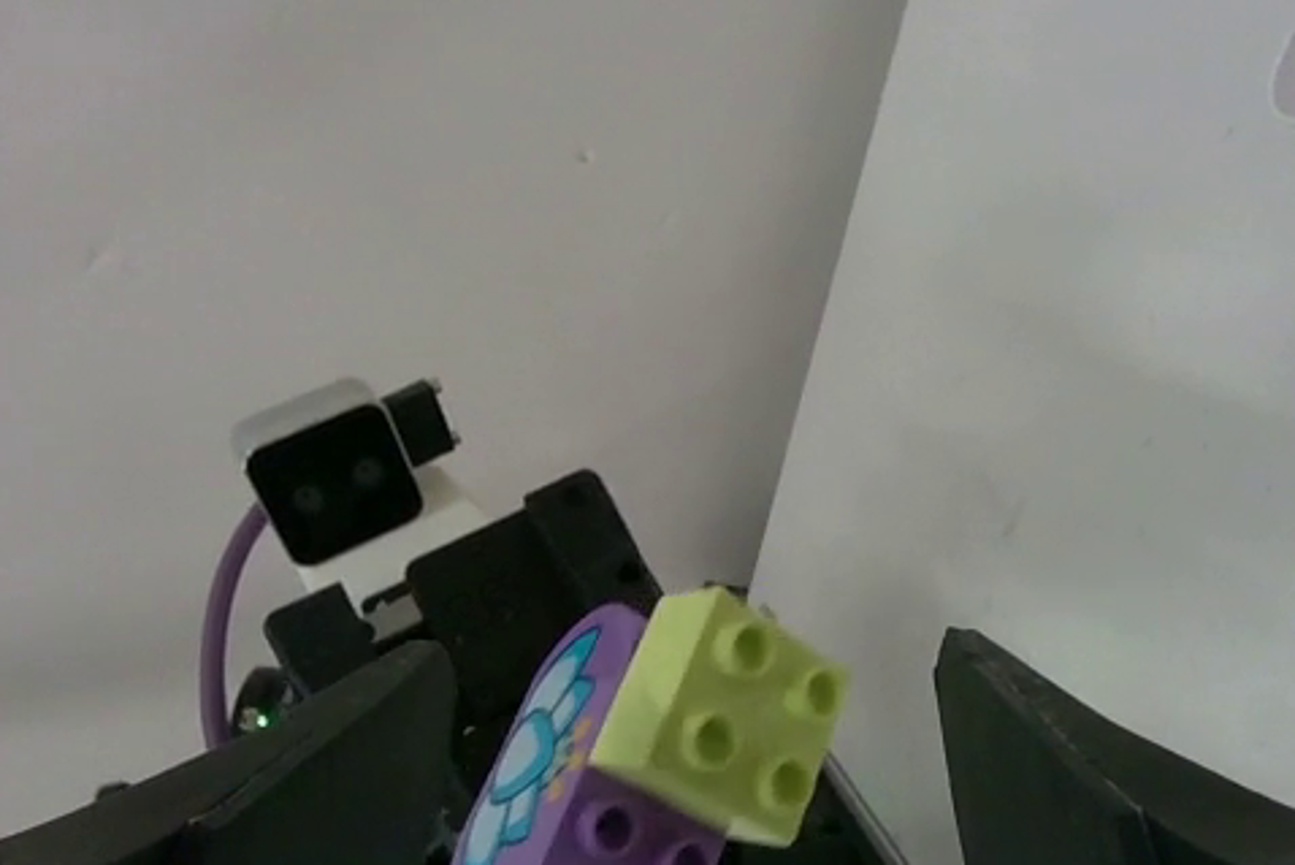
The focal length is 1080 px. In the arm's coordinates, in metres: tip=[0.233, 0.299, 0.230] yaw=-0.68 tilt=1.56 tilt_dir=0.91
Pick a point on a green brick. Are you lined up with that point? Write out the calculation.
Green brick: pixel (727, 714)
Going straight down, the gripper lands: right of the picture
Gap right in the picture ~ -0.024 m
Gap up in the picture ~ 0.005 m
Picture right, in the arm's axes = (cos(yaw), sin(yaw)) = (cos(-0.68), sin(-0.68)) = (0.778, -0.629)
Picture up, in the arm's axes = (-sin(yaw), cos(yaw)) = (0.629, 0.778)
Move = gap right * picture right + gap up * picture up = -0.024 * (0.778, -0.629) + 0.005 * (0.629, 0.778) = (-0.016, 0.019) m
Target = tip + move = (0.233, 0.299) + (-0.016, 0.019) = (0.217, 0.318) m
Distance to move = sqrt((-0.016)**2 + 0.019**2) = 0.025 m
Lined up (within 0.02 m)? 0.025 >= 0.02, so no
